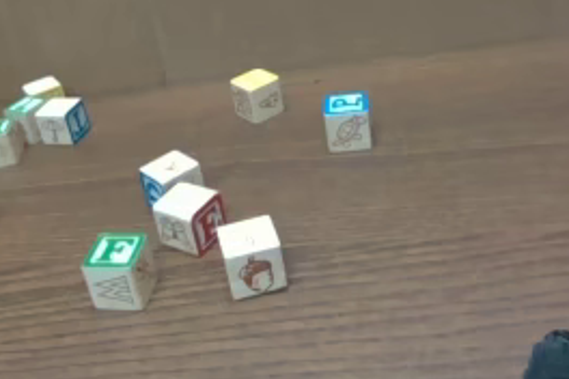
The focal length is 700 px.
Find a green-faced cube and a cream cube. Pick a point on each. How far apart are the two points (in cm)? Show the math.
Green-faced cube: at (121, 265), depth ≈ 37.6 cm
Cream cube: at (251, 248), depth ≈ 36.8 cm
Gap across the image ≈ 7.0 cm
Depth gap = 37.6 − 36.8 = 0.8 cm
Straight-line distance = √(gap across the image² + depth gap²) = √(7.0² + 0.8²) = 7.0 cm
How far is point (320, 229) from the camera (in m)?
0.417
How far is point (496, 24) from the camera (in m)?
0.590
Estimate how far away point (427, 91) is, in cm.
54.7
